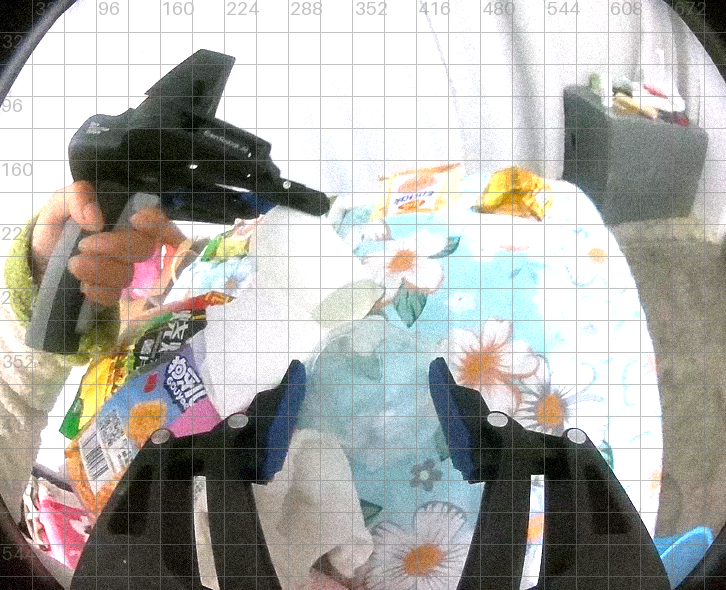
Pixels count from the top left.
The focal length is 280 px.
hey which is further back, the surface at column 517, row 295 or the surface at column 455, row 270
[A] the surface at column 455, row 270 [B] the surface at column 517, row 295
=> [A]
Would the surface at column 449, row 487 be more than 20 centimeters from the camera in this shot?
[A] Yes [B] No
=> [B]
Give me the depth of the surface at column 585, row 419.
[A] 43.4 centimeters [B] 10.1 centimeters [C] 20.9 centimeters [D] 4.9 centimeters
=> [B]
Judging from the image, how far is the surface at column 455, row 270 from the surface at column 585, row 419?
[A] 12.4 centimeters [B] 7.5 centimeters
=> [A]
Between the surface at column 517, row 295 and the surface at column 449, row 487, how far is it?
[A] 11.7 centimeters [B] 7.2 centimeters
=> [A]
